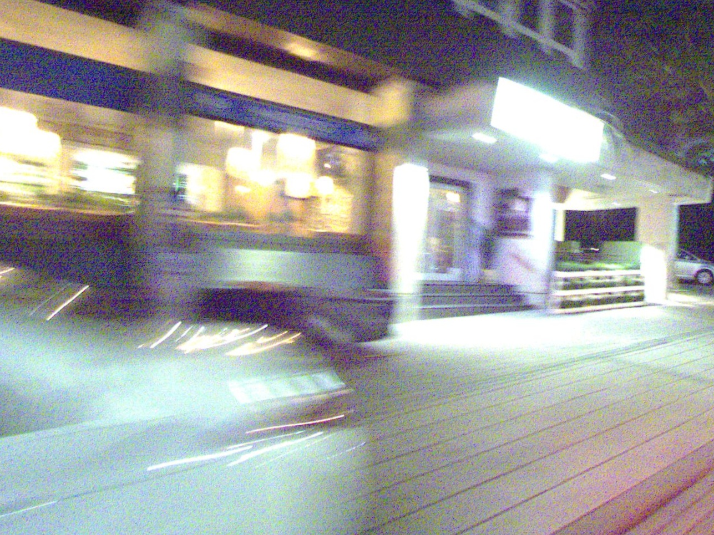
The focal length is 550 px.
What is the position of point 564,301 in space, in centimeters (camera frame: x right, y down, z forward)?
(406, 63, 1058)

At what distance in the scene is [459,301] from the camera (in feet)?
32.9

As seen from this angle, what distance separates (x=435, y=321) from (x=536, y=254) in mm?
3353

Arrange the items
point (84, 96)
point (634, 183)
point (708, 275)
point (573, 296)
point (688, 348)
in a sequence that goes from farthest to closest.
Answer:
1. point (708, 275)
2. point (634, 183)
3. point (573, 296)
4. point (688, 348)
5. point (84, 96)

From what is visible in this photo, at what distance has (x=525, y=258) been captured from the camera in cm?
1130

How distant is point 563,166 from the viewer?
1116cm

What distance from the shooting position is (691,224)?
1299 inches

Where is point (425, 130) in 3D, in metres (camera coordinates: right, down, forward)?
(1.12, -2.15, 8.86)

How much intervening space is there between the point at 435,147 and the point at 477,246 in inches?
113

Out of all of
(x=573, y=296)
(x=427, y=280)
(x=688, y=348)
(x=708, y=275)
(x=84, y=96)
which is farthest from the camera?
(x=708, y=275)

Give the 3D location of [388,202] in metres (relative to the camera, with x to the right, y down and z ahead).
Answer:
(0.54, -1.04, 9.08)

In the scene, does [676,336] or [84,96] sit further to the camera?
[676,336]

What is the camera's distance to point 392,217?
29.5ft

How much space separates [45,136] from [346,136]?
852 centimetres

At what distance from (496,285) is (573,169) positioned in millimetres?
2988

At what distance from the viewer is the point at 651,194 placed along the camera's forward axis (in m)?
14.4

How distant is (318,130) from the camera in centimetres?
856

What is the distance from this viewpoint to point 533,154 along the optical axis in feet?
33.3

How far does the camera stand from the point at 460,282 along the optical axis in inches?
412

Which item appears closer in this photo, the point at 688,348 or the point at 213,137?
the point at 688,348

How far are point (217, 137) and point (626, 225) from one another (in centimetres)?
2748

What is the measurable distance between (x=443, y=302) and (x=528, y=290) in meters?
2.42

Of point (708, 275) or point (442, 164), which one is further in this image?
point (708, 275)
